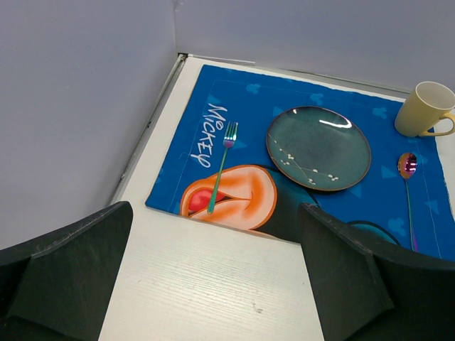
> Which direction, left or right, would a camera pan that heads toward the teal plate at pixel [316, 147]?
Right.
> If someone looks at a mirrored copy of this photo, which side, left or right, should they search for the teal plate at pixel [316, 147]?
Left.
